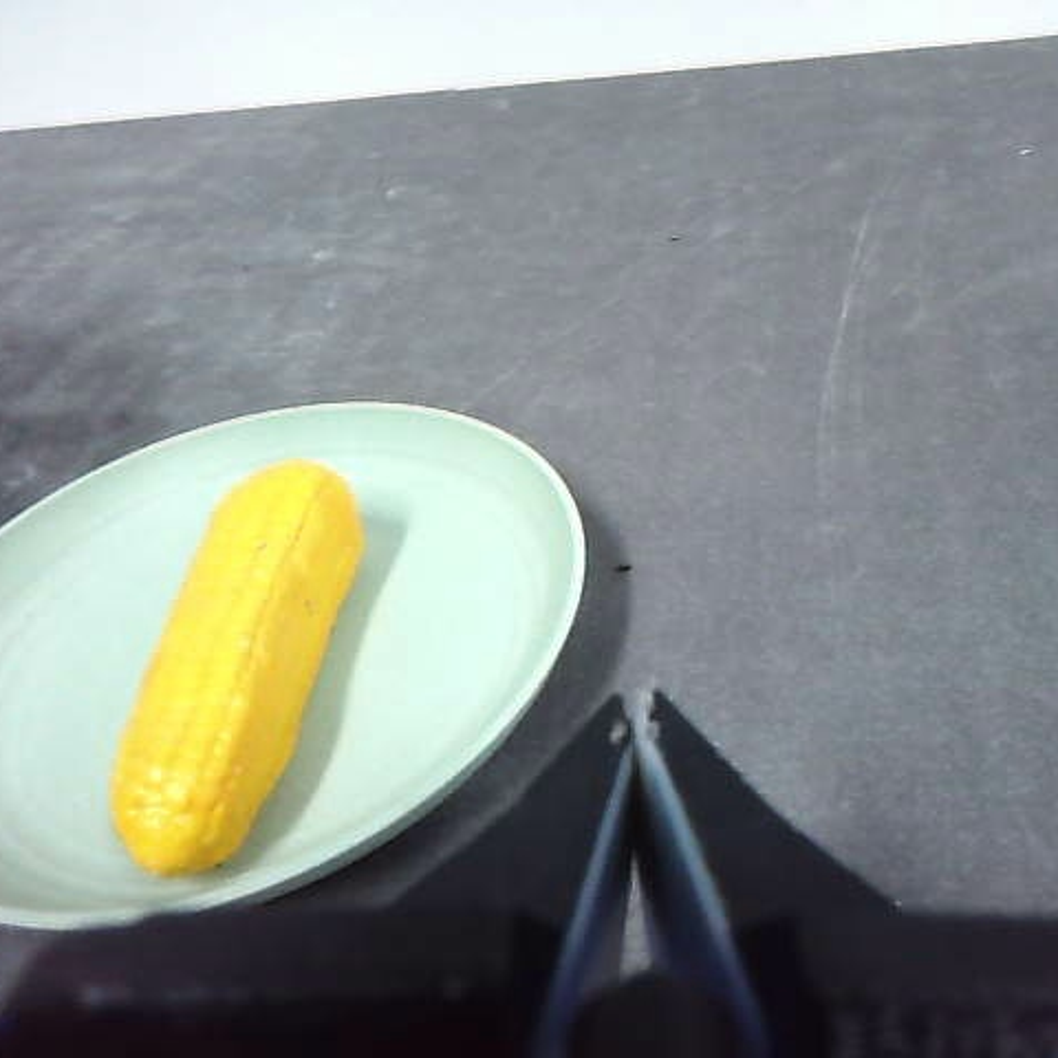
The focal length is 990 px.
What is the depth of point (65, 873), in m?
0.244
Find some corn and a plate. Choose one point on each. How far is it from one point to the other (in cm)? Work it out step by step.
Corn: pixel (214, 721), depth: about 23.5 cm
Plate: pixel (38, 629), depth: about 31.1 cm
Difference across the image: about 8.8 cm
Depth difference = 31.1 - 23.5 = 7.6 cm
Total distance = sqrt(difference across the image^2 + depth difference^2) = sqrt(8.8^2 + 7.6^2) = 11.6 cm
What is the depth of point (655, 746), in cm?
11.2
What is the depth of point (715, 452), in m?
0.358
